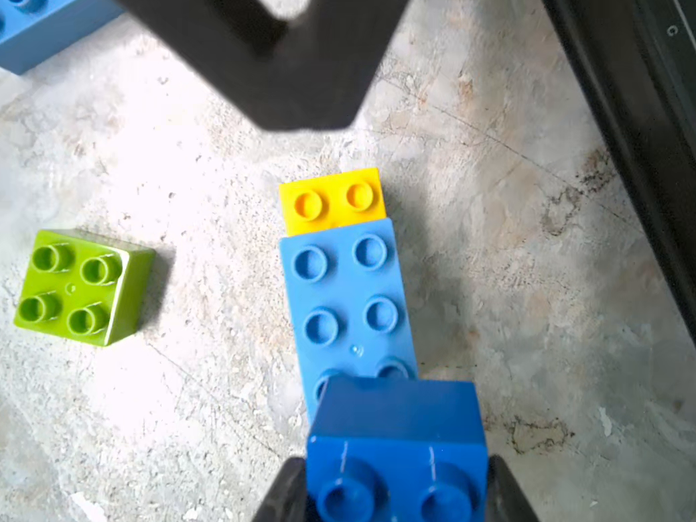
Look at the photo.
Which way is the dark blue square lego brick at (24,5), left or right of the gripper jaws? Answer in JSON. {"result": "left"}
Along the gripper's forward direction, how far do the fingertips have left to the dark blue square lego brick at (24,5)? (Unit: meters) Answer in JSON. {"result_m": 0.100}
